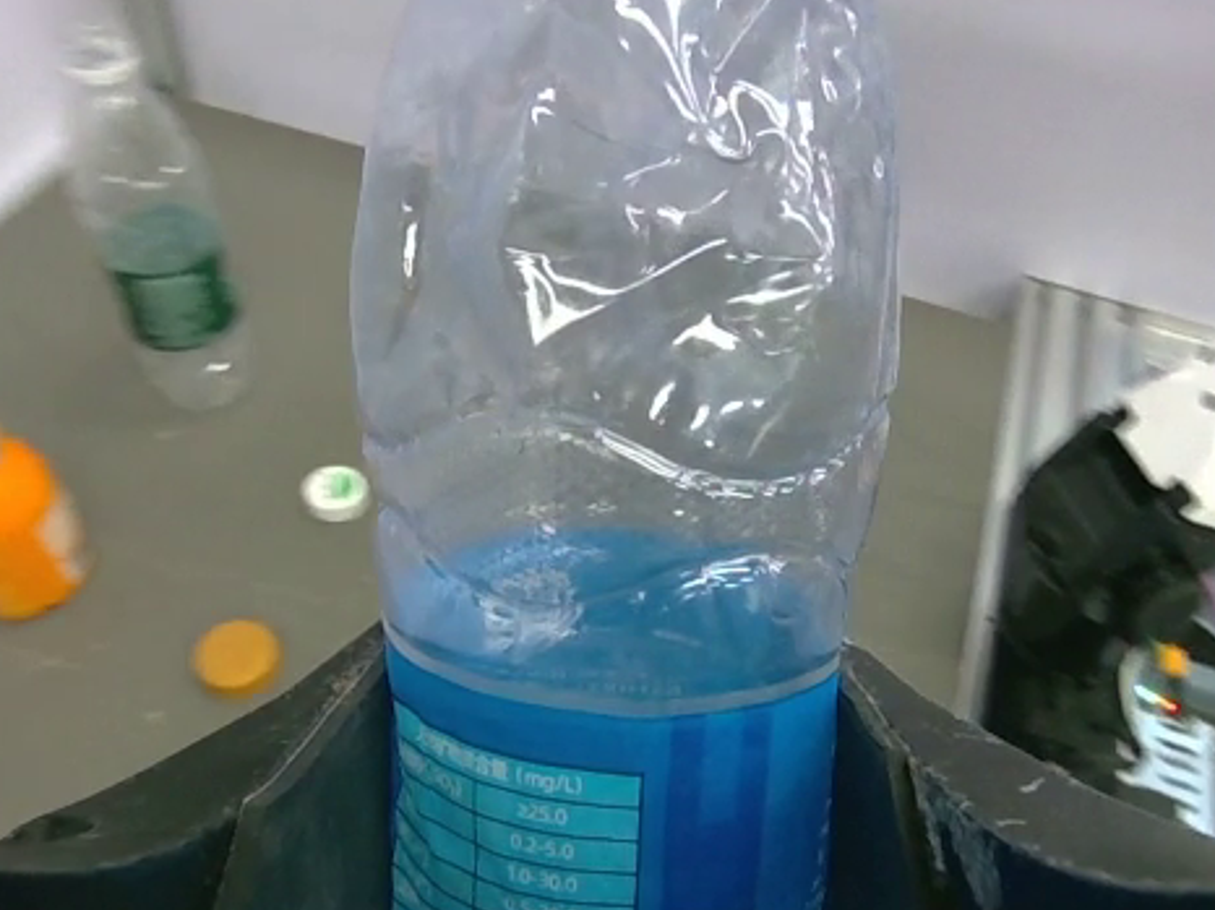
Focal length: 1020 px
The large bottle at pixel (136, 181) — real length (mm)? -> That's around 215 millimeters.
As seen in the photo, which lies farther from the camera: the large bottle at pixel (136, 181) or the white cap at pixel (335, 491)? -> I'd go with the white cap.
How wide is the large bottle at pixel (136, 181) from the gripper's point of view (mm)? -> Just about 62 millimeters.
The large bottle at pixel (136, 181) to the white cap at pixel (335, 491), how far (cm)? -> Just about 18.9 centimeters.
